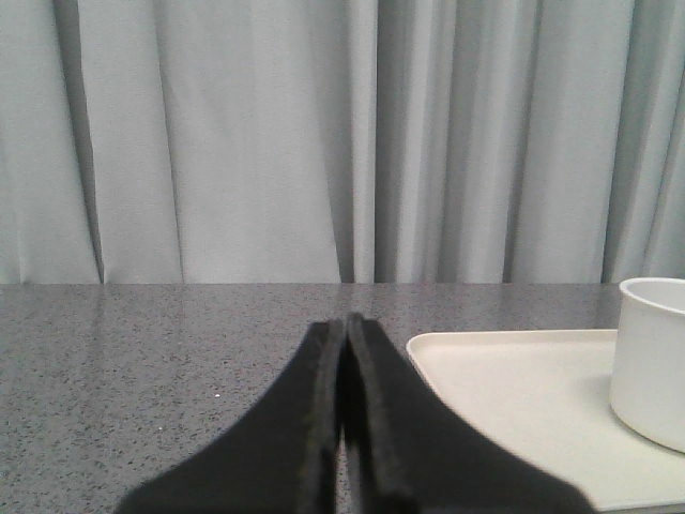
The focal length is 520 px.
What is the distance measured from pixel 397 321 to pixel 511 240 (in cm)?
26.8

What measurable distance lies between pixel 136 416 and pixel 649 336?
321 millimetres

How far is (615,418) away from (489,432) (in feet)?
0.30

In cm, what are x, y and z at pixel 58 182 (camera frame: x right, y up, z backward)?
(-31.3, 5.6, -58.2)

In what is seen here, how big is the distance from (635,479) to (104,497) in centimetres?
28.1

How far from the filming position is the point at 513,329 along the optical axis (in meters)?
0.52

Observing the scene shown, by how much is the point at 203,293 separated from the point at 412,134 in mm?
314

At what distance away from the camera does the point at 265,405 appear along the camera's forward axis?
0.266 ft

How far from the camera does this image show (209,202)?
2.054 feet

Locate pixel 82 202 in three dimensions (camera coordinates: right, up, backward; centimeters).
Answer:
(-29.4, 3.4, -59.8)

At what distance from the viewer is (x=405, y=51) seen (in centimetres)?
64.3

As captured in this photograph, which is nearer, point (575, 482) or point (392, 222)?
point (575, 482)

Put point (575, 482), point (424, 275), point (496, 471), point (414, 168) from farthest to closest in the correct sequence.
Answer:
point (424, 275)
point (414, 168)
point (575, 482)
point (496, 471)

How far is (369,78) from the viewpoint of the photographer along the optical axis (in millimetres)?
615

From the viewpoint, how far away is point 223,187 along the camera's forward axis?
0.62m

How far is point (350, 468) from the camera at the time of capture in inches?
4.12

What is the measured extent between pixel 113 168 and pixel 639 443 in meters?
0.54

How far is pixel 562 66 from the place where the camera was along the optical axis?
2.176ft

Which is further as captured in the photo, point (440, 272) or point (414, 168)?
point (440, 272)

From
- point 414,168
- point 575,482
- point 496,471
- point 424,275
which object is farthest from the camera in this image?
point 424,275

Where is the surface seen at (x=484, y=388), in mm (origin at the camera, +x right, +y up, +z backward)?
(104, -115, -390)

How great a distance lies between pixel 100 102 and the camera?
562 mm

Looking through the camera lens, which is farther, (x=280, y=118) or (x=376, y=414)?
(x=280, y=118)
